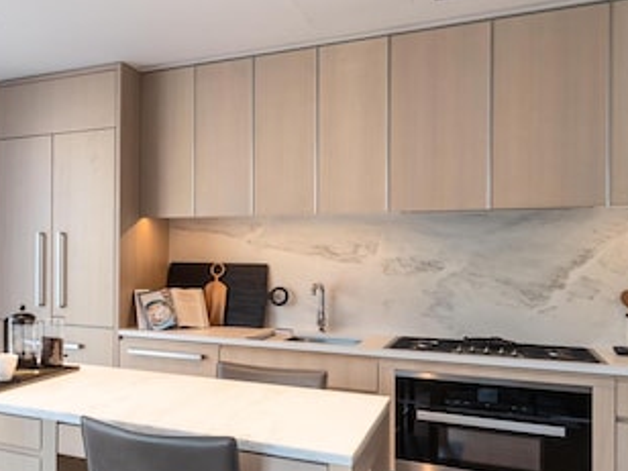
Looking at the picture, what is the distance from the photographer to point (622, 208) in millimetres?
3550

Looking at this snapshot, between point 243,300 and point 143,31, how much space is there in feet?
5.80

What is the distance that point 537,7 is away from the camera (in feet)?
10.8

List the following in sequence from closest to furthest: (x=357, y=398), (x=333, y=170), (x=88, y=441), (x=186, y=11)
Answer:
(x=88, y=441)
(x=357, y=398)
(x=186, y=11)
(x=333, y=170)

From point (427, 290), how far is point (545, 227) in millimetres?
698

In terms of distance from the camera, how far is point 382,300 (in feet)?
12.6

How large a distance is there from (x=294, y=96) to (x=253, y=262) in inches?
43.5

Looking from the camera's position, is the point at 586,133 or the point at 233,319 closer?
the point at 586,133

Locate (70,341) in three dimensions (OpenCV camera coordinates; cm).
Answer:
(-159, 69, 370)

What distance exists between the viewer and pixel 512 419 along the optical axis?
121 inches

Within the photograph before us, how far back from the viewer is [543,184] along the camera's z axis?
3305mm

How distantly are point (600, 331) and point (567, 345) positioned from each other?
0.17 m

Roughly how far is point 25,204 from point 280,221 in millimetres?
1744

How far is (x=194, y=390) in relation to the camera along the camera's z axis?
2138mm

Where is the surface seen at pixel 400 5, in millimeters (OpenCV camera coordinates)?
(386, -1119, 3135)

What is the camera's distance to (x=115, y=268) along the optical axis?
363 cm

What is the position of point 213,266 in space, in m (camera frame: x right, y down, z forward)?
(-0.70, 0.21, 4.04)

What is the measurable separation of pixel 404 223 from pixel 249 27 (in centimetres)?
146

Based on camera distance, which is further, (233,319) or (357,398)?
(233,319)

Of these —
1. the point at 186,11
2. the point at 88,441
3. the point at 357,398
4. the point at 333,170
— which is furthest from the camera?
the point at 333,170

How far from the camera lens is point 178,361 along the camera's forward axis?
3.48 metres

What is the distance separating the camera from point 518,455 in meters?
3.07

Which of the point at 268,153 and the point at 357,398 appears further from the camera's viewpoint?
the point at 268,153
